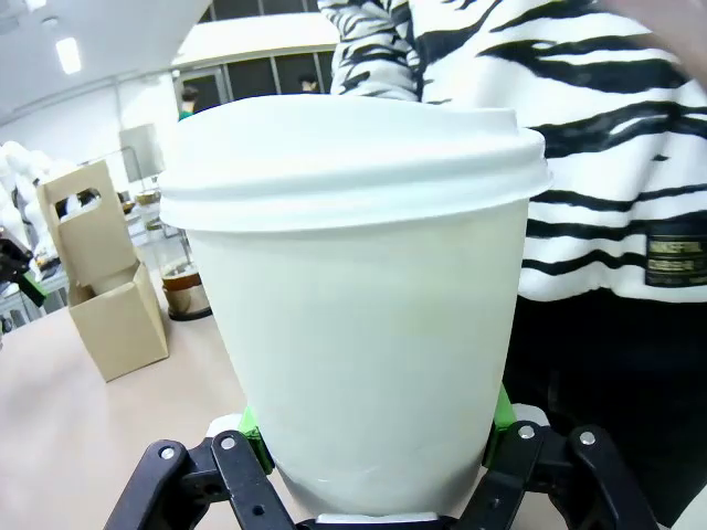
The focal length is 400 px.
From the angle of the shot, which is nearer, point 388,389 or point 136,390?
point 388,389

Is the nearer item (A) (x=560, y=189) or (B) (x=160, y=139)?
(A) (x=560, y=189)

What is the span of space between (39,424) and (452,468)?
0.424m

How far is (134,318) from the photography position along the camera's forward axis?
0.371 meters

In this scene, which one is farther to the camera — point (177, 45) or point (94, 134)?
point (94, 134)

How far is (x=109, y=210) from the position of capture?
0.405 meters

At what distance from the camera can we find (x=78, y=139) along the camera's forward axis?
15.656 ft

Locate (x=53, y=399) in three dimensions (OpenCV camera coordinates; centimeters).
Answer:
(-33.7, 14.1, 34.5)

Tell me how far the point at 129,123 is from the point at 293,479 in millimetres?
6543

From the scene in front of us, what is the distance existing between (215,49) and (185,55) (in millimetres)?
493

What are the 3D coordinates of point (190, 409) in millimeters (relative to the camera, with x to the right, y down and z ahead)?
(-139, 116, 310)

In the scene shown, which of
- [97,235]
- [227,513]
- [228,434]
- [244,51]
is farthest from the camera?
[244,51]

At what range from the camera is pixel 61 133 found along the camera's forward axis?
4577 mm

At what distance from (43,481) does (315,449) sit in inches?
12.44

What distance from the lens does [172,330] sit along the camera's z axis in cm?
46.1

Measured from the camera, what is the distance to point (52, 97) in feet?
14.204

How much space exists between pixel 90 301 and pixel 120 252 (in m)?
0.102

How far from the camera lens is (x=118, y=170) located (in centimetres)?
524.9

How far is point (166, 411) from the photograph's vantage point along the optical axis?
1.016 feet

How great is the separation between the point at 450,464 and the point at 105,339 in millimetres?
388

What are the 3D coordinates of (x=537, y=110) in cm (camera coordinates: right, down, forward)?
(11.0, -9.8, 21.1)

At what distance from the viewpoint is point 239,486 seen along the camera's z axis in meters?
0.081

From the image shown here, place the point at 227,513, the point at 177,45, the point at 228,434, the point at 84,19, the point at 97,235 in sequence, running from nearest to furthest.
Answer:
1. the point at 228,434
2. the point at 227,513
3. the point at 97,235
4. the point at 84,19
5. the point at 177,45
